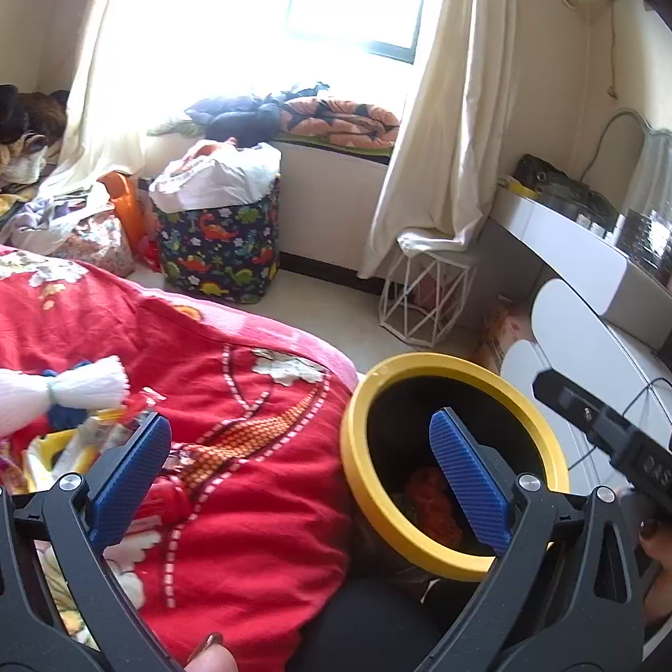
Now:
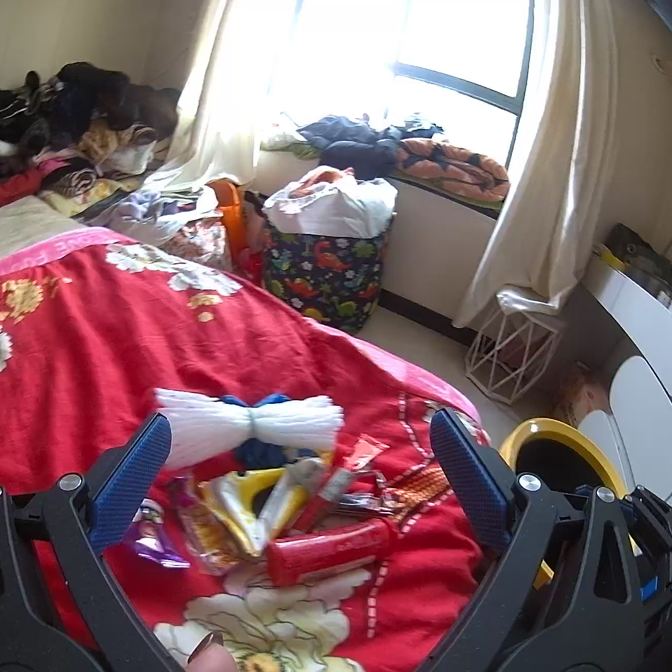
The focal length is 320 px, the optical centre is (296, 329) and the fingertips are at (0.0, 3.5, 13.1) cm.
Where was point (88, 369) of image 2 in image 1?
out of view
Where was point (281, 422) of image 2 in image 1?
[70, 385]
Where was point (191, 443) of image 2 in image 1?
[3, 413]
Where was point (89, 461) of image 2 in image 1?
out of view
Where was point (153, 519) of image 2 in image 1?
out of view
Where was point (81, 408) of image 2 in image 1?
out of view
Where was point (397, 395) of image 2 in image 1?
[221, 348]
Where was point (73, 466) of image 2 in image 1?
out of view
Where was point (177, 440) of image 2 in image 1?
out of view
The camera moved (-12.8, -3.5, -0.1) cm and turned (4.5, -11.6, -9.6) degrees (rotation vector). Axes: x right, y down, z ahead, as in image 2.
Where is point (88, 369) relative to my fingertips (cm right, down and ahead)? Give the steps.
In image 1: out of view, so can't triangulate
Depth by eye ≈ 25.4 cm
Right of the camera ≈ -19.7 cm
Down from the camera ≈ 3.8 cm
From the fingertips = (right, down, depth) - fingertips = (-19.7, 3.8, 25.4) - (0.0, 3.5, 13.1) = (-19.7, 0.3, 12.3) cm
If I closed now, would that point be between the fingertips? no
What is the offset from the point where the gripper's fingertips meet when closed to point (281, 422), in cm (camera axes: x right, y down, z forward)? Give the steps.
In image 1: (70, 385)
Lens distortion: too large to triangulate
Depth by eye ≈ 23.1 cm
Right of the camera ≈ -1.1 cm
Down from the camera ≈ 6.9 cm
From the fingertips = (right, down, depth) - fingertips = (-1.1, 6.9, 23.1) - (0.0, 3.5, 13.1) = (-1.1, 3.4, 10.0) cm
If I closed now, would that point be between the fingertips? no
